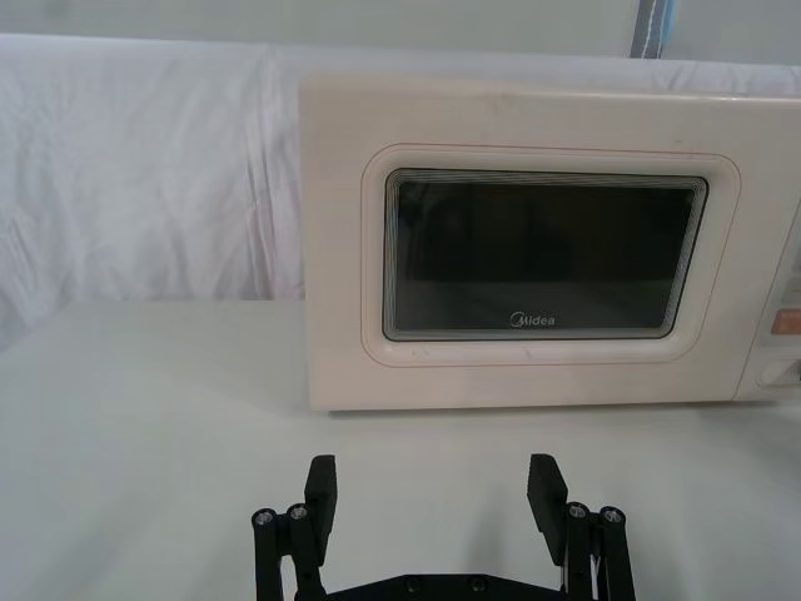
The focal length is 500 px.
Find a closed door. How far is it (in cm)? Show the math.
Position in the image: (545, 257)
Edges: (382, 253), (688, 262)
Apparent span = sqrt((688 - 382)**2 + (262 - 253)**2) = 306 px
True span ~ 22.8 cm
Depth = focal length * true span / apparent span = 500 * 22.8 / 306 = 37.3 cm
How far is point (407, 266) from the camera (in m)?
0.349
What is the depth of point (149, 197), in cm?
64.5
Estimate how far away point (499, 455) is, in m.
0.365
